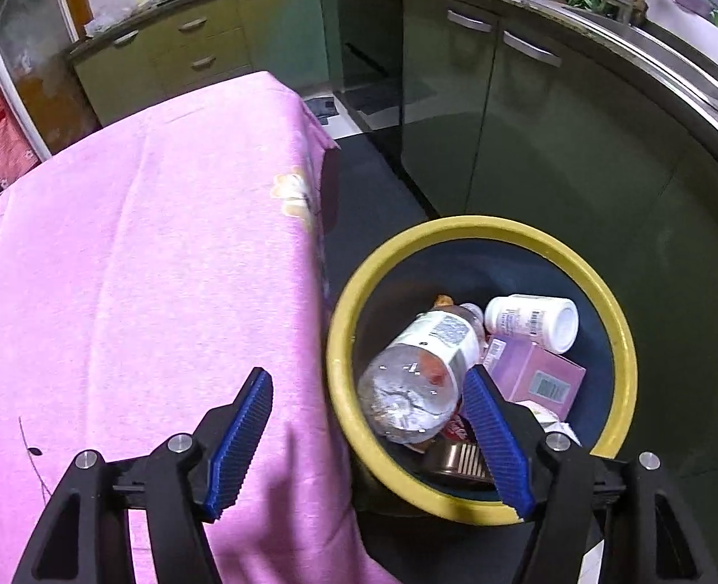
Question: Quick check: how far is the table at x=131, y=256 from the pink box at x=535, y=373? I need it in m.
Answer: 0.315 metres.

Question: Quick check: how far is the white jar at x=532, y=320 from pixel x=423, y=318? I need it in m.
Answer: 0.095 metres.

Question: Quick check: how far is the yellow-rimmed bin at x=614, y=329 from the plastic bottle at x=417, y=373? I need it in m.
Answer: 0.168 metres.

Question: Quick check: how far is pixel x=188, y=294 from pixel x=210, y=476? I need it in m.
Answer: 0.156 metres.

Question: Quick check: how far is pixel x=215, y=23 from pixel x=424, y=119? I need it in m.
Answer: 1.184 metres.

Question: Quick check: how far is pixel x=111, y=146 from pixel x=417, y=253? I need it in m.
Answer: 0.354 metres.

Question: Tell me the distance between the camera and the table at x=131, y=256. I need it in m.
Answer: 0.217 metres.

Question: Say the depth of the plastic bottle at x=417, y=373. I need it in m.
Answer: 0.205 metres.

